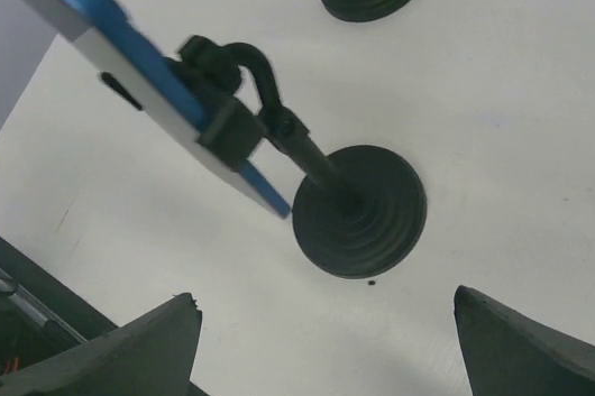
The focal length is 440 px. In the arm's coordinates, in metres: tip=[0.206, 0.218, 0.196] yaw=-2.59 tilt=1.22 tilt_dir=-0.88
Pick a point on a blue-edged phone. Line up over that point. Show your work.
Blue-edged phone: pixel (71, 0)
Where the gripper would land: (423, 346)
Error right in the image: about -0.039 m
Error up in the image: about 0.066 m
Image right, in the arm's axes = (cos(yaw), sin(yaw)) = (cos(-2.59), sin(-2.59)) = (-0.852, -0.524)
Image up, in the arm's axes = (-sin(yaw), cos(yaw)) = (0.524, -0.852)
Move = error right * image right + error up * image up = -0.039 * (-0.852, -0.524) + 0.066 * (0.524, -0.852) = (0.068, -0.036) m
Target = tip + move = (0.206, 0.218) + (0.068, -0.036) = (0.274, 0.182) m
Distance to move = sqrt(0.068^2 + (-0.036)^2) = 0.077 m
Already lined up (within 0.02 m)? 0.077 >= 0.02, so no
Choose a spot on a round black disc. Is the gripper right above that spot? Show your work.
Round black disc: pixel (359, 241)
Where the gripper would land: (423, 346)
Error right in the image: about -0.042 m
Error up in the image: about 0.081 m
Image right, in the arm's axes = (cos(yaw), sin(yaw)) = (cos(-2.59), sin(-2.59)) = (-0.852, -0.524)
Image up, in the arm's axes = (-sin(yaw), cos(yaw)) = (0.524, -0.852)
Move = error right * image right + error up * image up = -0.042 * (-0.852, -0.524) + 0.081 * (0.524, -0.852) = (0.078, -0.047) m
Target = tip + move = (0.206, 0.218) + (0.078, -0.047) = (0.284, 0.171) m
Distance to move = sqrt(0.078^2 + (-0.047)^2) = 0.091 m
Lined up (within 0.02 m)? 0.091 >= 0.02, so no
